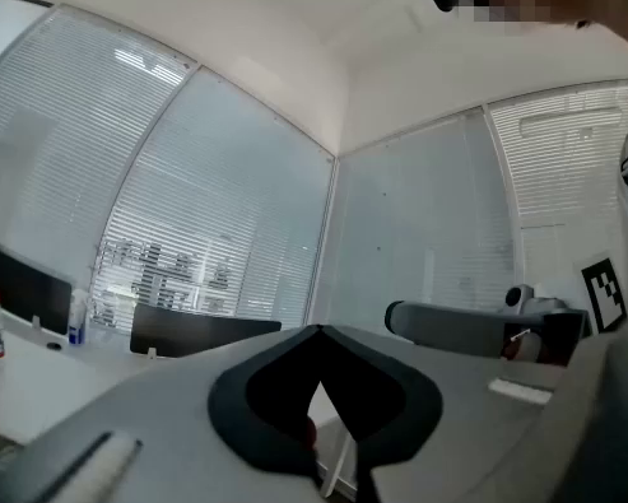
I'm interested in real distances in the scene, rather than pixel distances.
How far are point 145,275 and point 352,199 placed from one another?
1234 millimetres

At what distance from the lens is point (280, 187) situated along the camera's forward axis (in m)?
1.137

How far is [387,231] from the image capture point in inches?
39.91

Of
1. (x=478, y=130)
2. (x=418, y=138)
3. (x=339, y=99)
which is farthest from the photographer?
(x=339, y=99)

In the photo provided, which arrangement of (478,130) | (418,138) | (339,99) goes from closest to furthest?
(478,130)
(418,138)
(339,99)

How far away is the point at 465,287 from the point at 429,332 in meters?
0.831

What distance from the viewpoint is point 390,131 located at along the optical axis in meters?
1.125

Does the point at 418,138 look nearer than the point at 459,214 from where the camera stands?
No

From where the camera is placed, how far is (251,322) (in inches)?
39.29

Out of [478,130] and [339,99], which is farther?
[339,99]

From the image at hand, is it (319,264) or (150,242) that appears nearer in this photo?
(150,242)

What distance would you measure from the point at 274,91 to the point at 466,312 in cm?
154.1

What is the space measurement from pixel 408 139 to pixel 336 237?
2.606ft

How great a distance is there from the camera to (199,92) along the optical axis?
0.761 metres

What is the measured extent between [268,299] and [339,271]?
46.2 centimetres

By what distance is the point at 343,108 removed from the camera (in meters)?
1.523

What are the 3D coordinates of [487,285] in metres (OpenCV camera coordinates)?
(0.705, 0.156, 0.624)

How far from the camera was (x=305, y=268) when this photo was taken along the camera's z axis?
1.274 metres

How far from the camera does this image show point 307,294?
4.240ft

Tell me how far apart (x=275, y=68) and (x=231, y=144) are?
2.580ft

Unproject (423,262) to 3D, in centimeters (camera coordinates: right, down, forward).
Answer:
(52.0, 6.1, 84.1)

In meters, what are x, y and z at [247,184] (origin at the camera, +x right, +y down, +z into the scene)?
(-0.371, -0.371, 0.999)

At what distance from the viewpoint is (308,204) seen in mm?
1286
